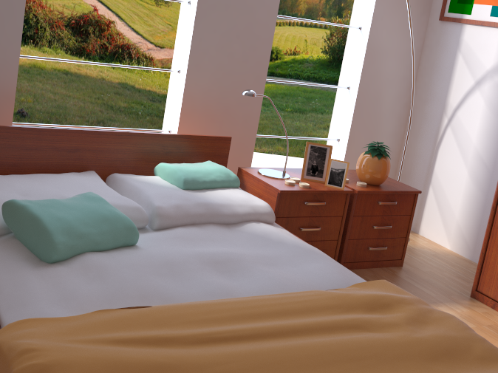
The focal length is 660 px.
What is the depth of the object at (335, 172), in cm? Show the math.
Edge pixels: (340, 160), (334, 188)
True size ≈ 13.7 cm
Size in the image = sqrt((340 - 334)^2 + (188 - 160)^2) = 29 px
Distance from the camera = focal length * true size / size in the image = 660 * 13.7 / 29 = 311.8 cm
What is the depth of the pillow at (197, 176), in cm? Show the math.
Edge pixels: (155, 175), (232, 172)
True size ≈ 36.3 cm
Size in the image = sqrt((232 - 155)^2 + (175 - 172)^2) = 77 px
Distance from the camera = focal length * true size / size in the image = 660 * 36.3 / 77 = 311.1 cm
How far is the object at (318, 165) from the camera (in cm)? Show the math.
Edge pixels: (319, 143), (313, 181)
True size ≈ 19.4 cm
Size in the image = sqrt((319 - 313)^2 + (181 - 143)^2) = 38 px
Distance from the camera = focal length * true size / size in the image = 660 * 19.4 / 38 = 336.9 cm
